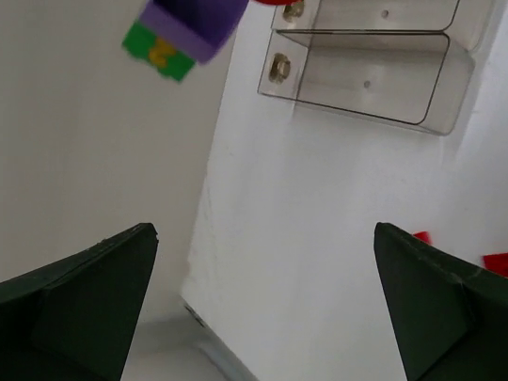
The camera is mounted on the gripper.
lateral delta fingertips to the purple lego
Give it in cm. Number only. Positive means right. -> -2.7
If we only count the gripper's forward direction, how far is the purple lego from the fingertips? Give it in cm. Number only. -> 7.1
